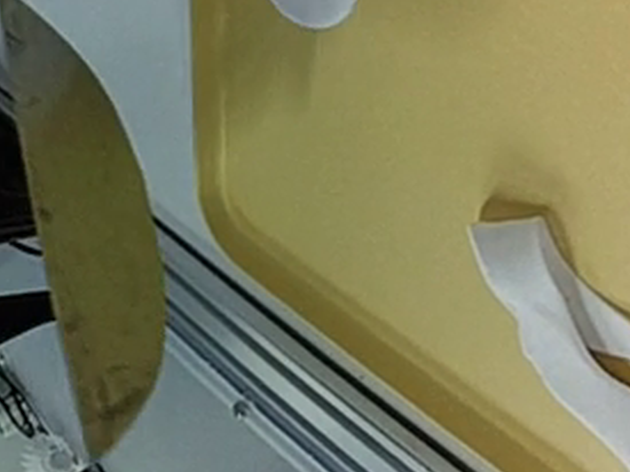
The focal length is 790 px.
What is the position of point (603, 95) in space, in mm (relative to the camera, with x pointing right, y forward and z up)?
(77, 197, 36)

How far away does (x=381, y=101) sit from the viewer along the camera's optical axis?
0.26m

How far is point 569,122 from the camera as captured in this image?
21.0 centimetres

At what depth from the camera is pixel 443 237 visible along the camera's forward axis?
266 mm

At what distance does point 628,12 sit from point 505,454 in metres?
0.17

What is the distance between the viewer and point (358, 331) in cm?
32.2

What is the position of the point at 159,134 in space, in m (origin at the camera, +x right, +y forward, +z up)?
(-0.069, 0.343, 0.045)

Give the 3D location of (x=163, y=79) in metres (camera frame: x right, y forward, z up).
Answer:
(-0.063, 0.322, 0.066)

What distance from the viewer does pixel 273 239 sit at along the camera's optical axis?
0.33 m

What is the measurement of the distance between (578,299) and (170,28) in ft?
0.61

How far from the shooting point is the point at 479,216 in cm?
25.2

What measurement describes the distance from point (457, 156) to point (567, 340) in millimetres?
68

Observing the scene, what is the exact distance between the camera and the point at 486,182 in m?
0.24

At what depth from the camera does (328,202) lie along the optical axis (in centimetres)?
29.9

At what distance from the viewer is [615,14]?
7.25 inches

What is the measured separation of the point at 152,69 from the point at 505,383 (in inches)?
7.49
